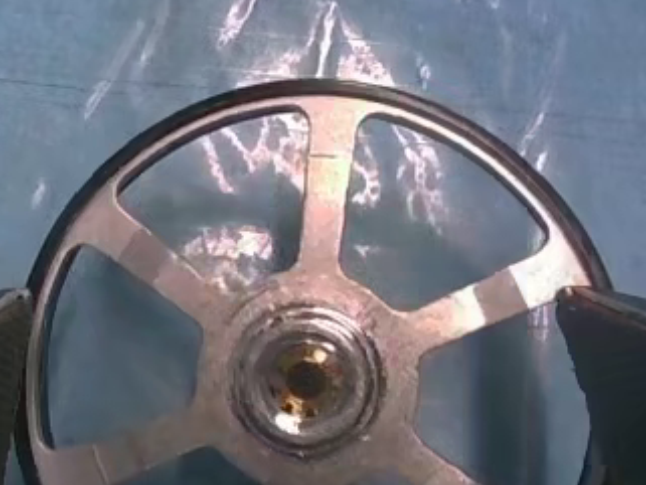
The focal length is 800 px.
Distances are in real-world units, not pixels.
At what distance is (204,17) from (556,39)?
6.7 centimetres

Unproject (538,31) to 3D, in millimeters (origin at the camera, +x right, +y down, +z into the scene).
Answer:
(40, -40, 158)

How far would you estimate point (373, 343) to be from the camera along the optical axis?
100 mm

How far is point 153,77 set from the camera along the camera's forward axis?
14.6cm

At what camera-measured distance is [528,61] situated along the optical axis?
0.155 metres

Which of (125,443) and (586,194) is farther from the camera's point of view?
(586,194)

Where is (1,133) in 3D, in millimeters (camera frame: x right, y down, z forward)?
(-59, -20, 139)

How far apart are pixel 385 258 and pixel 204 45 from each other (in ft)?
0.174

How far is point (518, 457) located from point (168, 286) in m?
0.066

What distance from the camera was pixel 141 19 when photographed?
0.149m

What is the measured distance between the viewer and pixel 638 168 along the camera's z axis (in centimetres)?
15.1

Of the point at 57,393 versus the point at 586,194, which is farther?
the point at 586,194

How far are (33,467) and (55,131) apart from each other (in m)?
0.063

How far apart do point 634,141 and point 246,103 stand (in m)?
0.077

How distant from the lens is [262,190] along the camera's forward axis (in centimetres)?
14.1

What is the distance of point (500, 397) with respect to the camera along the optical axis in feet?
0.439

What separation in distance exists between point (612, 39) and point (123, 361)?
0.110 meters

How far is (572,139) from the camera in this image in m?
0.151

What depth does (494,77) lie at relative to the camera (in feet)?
0.503

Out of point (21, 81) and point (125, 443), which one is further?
point (21, 81)

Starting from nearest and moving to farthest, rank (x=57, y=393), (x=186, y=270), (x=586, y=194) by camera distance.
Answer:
(x=186, y=270) < (x=57, y=393) < (x=586, y=194)

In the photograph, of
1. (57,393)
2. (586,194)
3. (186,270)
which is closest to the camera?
(186,270)

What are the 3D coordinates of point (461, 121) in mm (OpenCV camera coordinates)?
(19, -17, 113)
